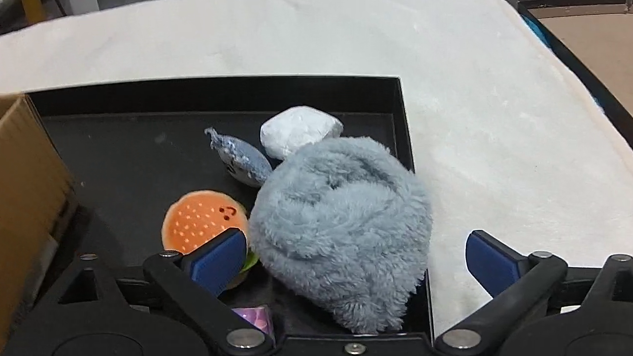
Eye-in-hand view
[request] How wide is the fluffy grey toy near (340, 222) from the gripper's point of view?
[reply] 73 millimetres
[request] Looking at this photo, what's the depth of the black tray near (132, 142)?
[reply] 238 millimetres
